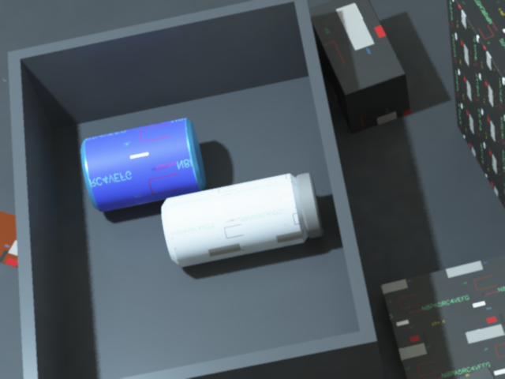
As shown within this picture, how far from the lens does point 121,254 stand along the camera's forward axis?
149.8cm

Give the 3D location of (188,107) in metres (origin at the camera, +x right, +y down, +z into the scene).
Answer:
(-0.066, -0.085, 1.588)

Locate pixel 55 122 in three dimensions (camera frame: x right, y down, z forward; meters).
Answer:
(-0.205, -0.069, 1.593)

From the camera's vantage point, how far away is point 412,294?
140.1 cm

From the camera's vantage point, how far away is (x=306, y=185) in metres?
1.430

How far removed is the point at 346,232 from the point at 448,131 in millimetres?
242

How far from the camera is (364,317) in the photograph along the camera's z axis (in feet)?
4.198

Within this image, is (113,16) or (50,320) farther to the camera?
(113,16)

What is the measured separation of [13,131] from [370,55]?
0.356 m

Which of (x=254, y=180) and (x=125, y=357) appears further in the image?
(x=254, y=180)

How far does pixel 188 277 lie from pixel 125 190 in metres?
0.104

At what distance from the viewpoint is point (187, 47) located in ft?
5.006

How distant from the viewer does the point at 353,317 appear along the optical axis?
141.6 cm

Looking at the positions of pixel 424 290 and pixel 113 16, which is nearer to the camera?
pixel 424 290

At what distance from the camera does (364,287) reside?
51.02 inches

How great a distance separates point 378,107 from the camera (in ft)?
4.979

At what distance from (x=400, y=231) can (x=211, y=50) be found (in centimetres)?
26.6

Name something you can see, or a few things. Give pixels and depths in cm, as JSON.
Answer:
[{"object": "jar", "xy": [241, 219], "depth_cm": 142.4}]
